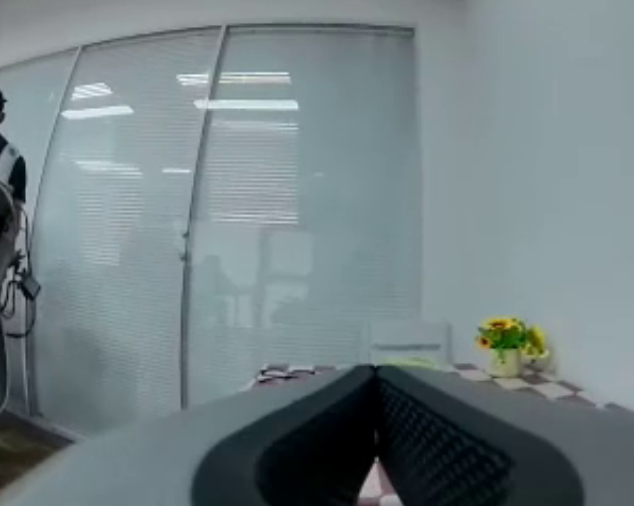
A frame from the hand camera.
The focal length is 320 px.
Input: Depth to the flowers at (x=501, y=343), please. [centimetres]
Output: 75.4 centimetres.
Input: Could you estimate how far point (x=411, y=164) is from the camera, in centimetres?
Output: 141.5 centimetres.
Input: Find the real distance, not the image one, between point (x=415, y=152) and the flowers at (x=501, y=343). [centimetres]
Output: 98.7 centimetres.
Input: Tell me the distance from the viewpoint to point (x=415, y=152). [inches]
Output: 55.8 inches.
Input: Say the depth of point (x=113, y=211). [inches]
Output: 62.4 inches.
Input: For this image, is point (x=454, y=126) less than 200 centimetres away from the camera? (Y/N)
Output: Y.
